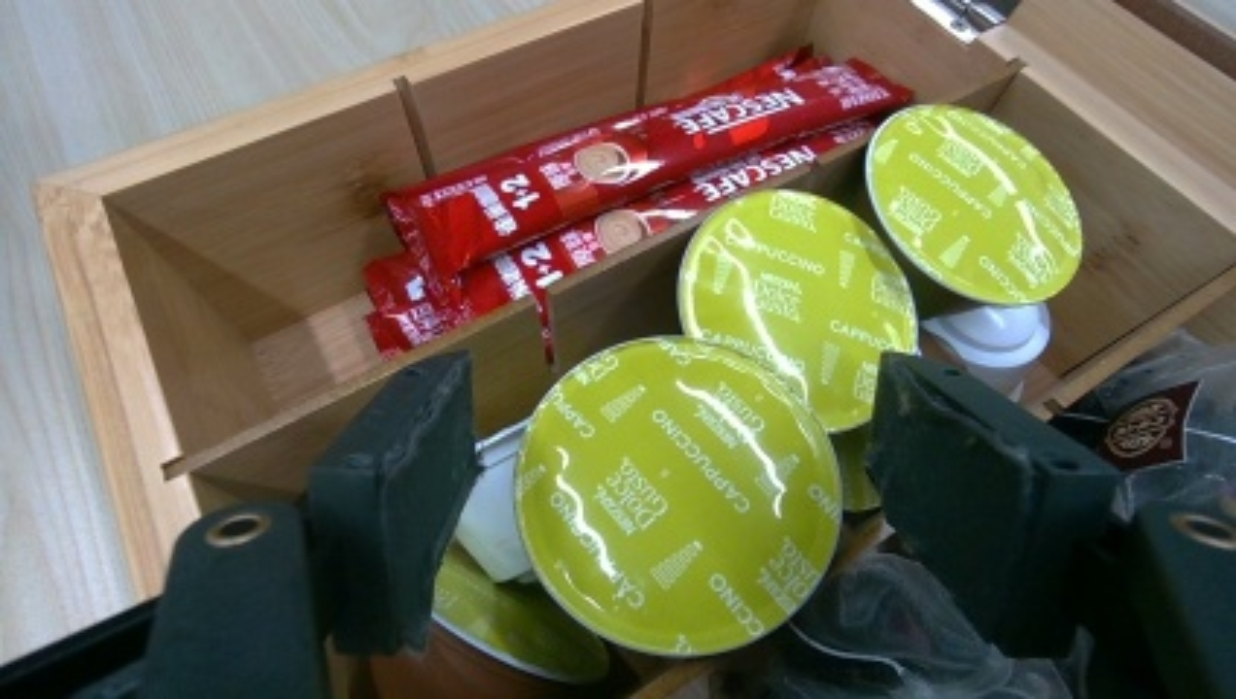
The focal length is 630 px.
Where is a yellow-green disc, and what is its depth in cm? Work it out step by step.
Location: (972, 199)
Edge pixels: (888, 120), (1059, 291)
Apparent size = sqrt((1059 - 888)^2 + (291 - 120)^2) = 242 px
Real size: about 5.3 cm
Depth = focal length * real size / apparent size = 630 * 5.3 / 242 = 13.8 cm
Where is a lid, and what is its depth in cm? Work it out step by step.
Location: (680, 484)
Edge pixels: (517, 496), (838, 496)
Apparent size = 838 - 517 = 321 px
Real size: about 5.2 cm
Depth = focal length * real size / apparent size = 630 * 5.2 / 321 = 10.2 cm
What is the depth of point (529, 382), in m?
0.146
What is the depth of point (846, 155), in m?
0.144
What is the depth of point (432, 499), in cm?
7.8
